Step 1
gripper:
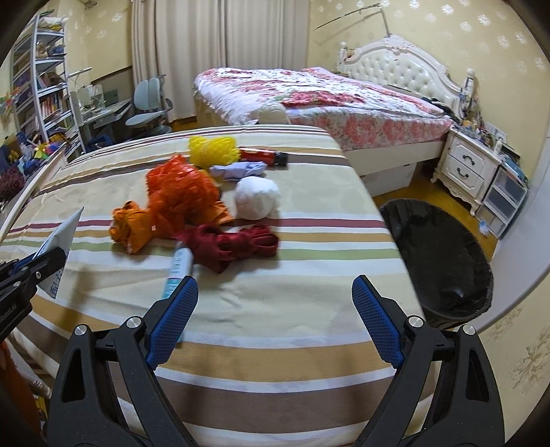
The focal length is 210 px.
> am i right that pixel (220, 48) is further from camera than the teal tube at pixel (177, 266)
yes
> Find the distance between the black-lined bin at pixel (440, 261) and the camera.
It's about 0.340 metres away.
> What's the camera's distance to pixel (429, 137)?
About 1.099 metres from the camera.
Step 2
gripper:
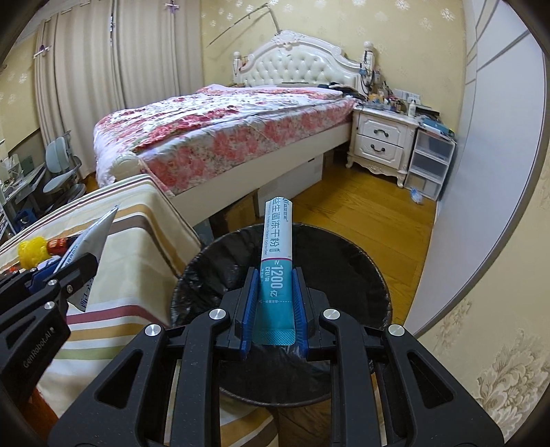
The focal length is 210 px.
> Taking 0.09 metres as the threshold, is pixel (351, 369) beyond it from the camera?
no
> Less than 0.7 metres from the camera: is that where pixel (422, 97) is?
no
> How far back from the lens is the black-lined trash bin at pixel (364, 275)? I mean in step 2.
0.274 metres.
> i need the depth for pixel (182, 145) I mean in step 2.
Around 0.633 metres.
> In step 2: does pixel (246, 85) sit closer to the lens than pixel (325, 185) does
no
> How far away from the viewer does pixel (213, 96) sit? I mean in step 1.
I'd estimate 0.978 metres.
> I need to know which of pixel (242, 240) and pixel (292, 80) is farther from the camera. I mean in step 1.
pixel (292, 80)
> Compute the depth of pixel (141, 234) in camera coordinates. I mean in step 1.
Around 0.165 metres.
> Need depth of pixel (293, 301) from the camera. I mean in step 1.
I'd estimate 0.149 metres.
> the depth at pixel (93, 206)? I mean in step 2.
Depth: 0.283 metres.
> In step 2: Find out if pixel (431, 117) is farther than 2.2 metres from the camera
no
